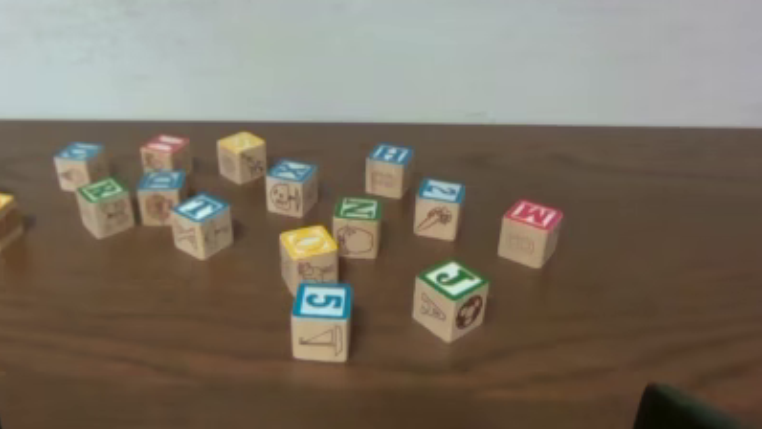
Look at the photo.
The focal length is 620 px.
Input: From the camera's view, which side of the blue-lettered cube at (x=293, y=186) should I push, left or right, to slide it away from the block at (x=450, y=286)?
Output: right
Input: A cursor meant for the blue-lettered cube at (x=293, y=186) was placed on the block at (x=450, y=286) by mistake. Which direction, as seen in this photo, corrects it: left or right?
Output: left
